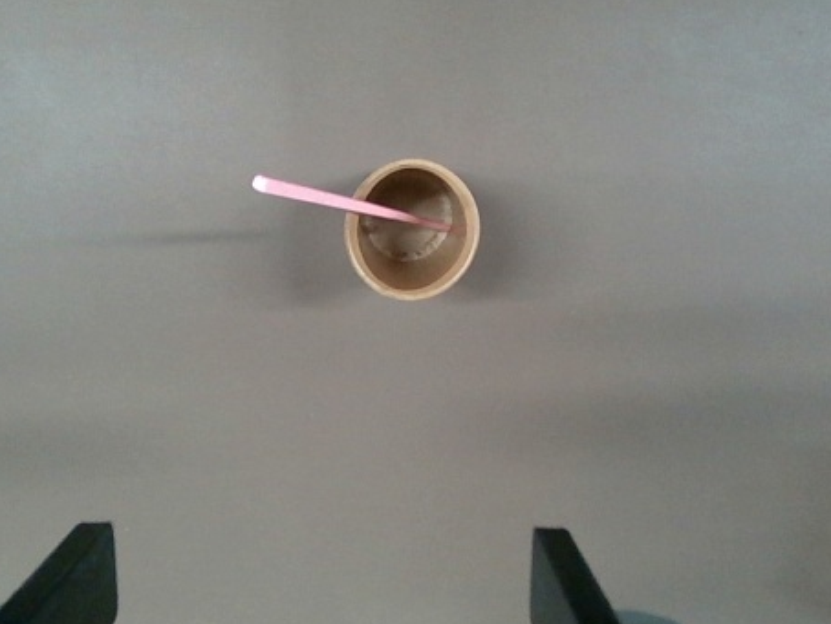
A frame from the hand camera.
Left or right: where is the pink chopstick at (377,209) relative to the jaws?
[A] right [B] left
A
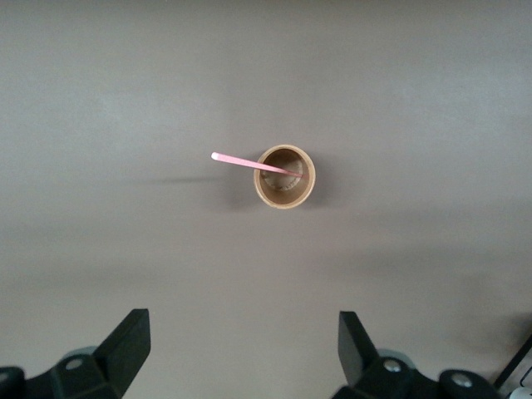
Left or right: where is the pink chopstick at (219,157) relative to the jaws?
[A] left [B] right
A
